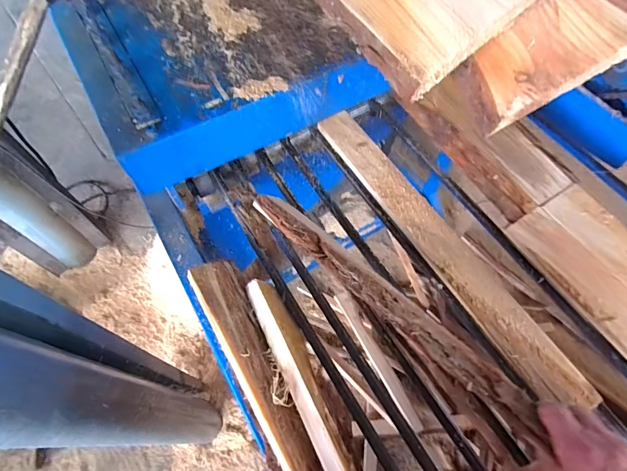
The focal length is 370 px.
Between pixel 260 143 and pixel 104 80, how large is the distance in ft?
0.65

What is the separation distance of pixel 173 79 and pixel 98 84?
0.280 feet

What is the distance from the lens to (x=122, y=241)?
4.915 ft

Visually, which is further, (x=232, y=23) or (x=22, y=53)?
(x=22, y=53)

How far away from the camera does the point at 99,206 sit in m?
1.66

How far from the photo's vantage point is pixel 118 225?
1.51 meters

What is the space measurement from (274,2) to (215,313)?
42.9cm

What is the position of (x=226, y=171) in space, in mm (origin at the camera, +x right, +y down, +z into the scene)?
(-137, -100, 584)

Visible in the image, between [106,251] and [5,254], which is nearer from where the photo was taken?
[106,251]

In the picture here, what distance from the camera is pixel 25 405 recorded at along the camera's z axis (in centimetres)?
37.6

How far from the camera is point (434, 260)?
47.8 cm

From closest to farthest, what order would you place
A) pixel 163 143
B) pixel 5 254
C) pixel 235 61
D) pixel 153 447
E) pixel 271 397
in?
1. pixel 271 397
2. pixel 163 143
3. pixel 235 61
4. pixel 153 447
5. pixel 5 254

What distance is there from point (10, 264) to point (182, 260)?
160.2 centimetres

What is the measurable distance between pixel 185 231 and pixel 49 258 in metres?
1.21

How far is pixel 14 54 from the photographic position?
751mm

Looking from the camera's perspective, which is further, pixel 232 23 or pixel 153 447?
pixel 153 447

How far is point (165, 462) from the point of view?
3.733ft

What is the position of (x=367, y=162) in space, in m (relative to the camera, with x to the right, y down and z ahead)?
(0.080, -0.107, 0.551)

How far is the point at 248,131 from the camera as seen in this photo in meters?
0.46

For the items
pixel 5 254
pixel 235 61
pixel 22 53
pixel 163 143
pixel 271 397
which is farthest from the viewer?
pixel 5 254

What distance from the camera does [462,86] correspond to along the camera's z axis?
456 millimetres

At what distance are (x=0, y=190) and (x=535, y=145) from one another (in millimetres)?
1316

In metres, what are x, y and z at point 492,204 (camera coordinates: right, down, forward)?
(0.258, -0.045, 0.533)
